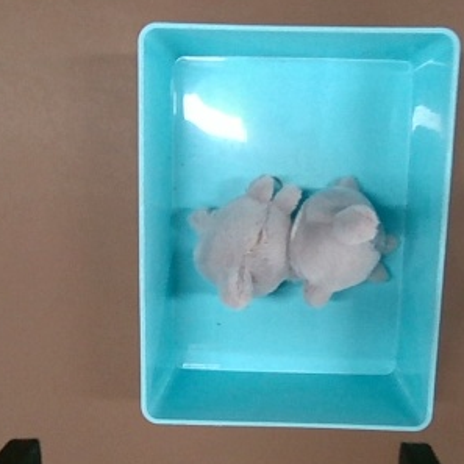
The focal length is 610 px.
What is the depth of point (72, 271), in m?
0.59
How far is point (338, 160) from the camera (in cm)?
56.6
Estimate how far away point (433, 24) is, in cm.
54.3
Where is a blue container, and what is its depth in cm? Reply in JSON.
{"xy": [300, 105], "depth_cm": 55.8}
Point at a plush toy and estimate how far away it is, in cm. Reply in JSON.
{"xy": [241, 253], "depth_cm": 51.2}
